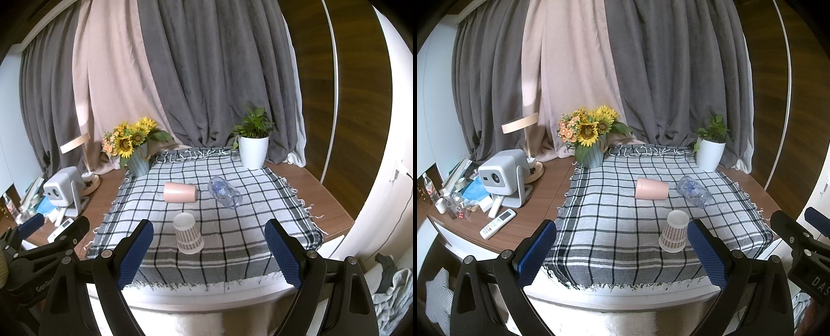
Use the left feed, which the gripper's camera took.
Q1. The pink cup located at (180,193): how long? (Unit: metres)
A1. 0.113

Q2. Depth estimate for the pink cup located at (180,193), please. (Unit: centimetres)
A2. 52.1

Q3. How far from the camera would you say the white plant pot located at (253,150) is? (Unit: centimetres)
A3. 65.6

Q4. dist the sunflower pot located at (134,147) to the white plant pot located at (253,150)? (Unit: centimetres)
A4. 49.8

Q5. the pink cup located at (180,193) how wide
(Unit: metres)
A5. 0.068

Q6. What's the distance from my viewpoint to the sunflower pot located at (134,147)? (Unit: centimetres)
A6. 59.4

